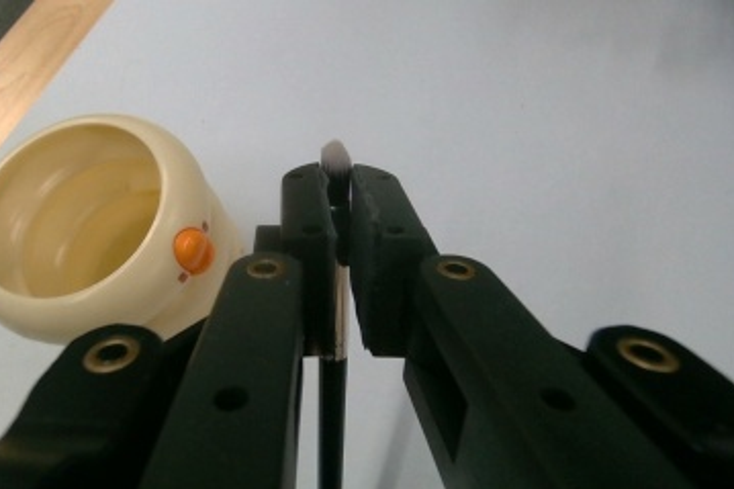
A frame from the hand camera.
Jaw opening for the orange knob near <193, 250>? Measure in cm. 1.5 cm
